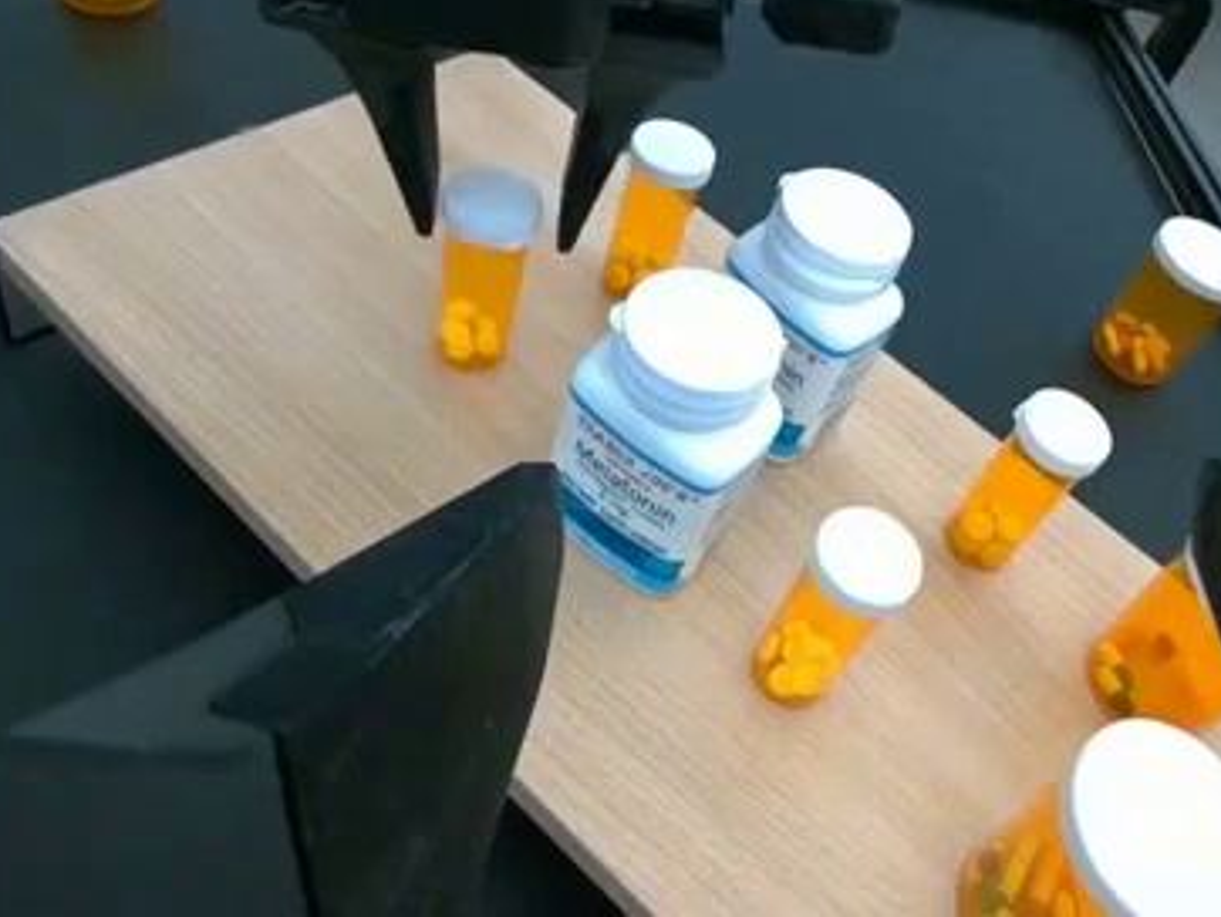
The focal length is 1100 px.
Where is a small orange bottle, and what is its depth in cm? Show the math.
Pixel: (1195, 278)
Endpoints: (1138, 273), (1208, 336)
Span in pixels = √((1208 - 1138)² + (336 - 273)²) = 94 px
Real span ≈ 4.1 cm
Distance = focal length · real span / span in pixels = 1100 · 4.1 / 94 = 48.0 cm
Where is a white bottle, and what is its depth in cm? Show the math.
Pixel: (672, 416)
Endpoints: (574, 374), (752, 469)
Span in pixels = √((752 - 574)² + (469 - 374)²) = 202 px
Real span ≈ 5.0 cm
Distance = focal length · real span / span in pixels = 1100 · 5.0 / 202 = 27.2 cm
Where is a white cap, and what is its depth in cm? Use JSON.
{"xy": [1165, 844], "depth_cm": 22.1}
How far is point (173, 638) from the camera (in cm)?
30.0
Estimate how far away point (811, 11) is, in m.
0.250
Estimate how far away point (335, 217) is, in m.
0.360
